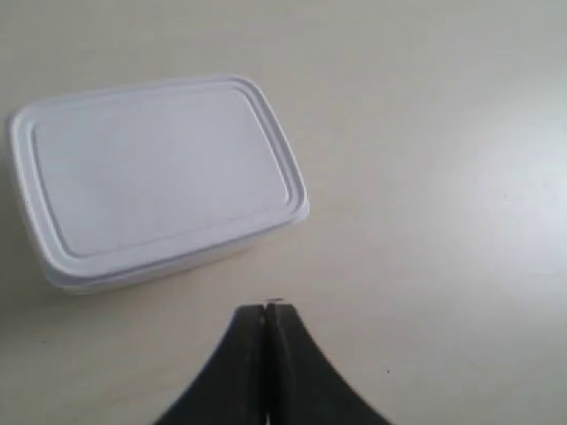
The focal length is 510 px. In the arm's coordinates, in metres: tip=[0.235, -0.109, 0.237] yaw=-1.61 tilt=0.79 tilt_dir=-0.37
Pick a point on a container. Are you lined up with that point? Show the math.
Container: at (153, 179)
Going straight down, the gripper lands at: (140, 388)
Gap right in the picture ≈ -0.010 m (as if seen from straight overhead; perspective puts the point's pixel right of the landing spot)
Gap up in the picture ≈ 0.129 m
Picture right, in the arm's axes = (cos(yaw), sin(yaw)) = (cos(-1.61), sin(-1.61)) = (-0.039, -0.999)
Picture up, in the arm's axes = (-sin(yaw), cos(yaw)) = (0.999, -0.039)
Move = gap right * picture right + gap up * picture up = -0.010 * (-0.039, -0.999) + 0.129 * (0.999, -0.039) = (0.129, 0.005) m
Target = tip + move = (0.235, -0.109) + (0.129, 0.005) = (0.364, -0.104) m
Distance to move = sqrt(0.129^2 + 0.005^2) = 0.129 m
Lined up (within 0.02 m)? 0.129 >= 0.02, so no
